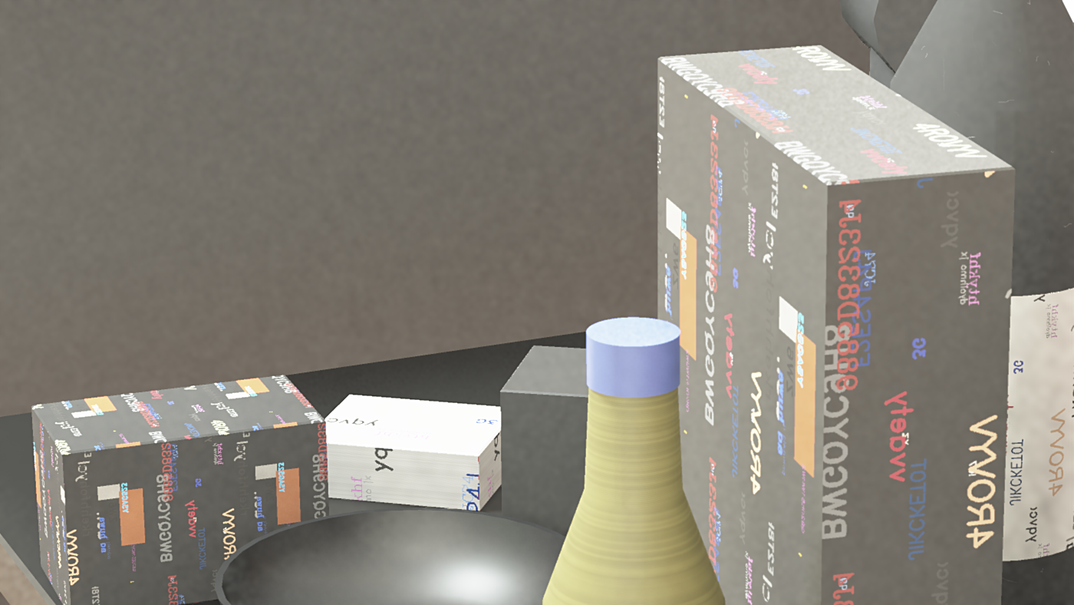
Please report the distance between the lens and the box seen at (413,452). Tell me briefly. -> Seen from the camera, the box seen at (413,452) lies at a depth of 155 centimeters.
Please report the distance between the lens and pixel (905,295). Tell me briefly. -> Seen from the camera, pixel (905,295) lies at a depth of 105 centimeters.
Please report the distance between the lens and pixel (830,71). Tell me briefly. -> Seen from the camera, pixel (830,71) lies at a depth of 118 centimeters.
Please report the distance between the lens and pixel (235,127). Tell me briefly. -> Seen from the camera, pixel (235,127) lies at a depth of 181 centimeters.
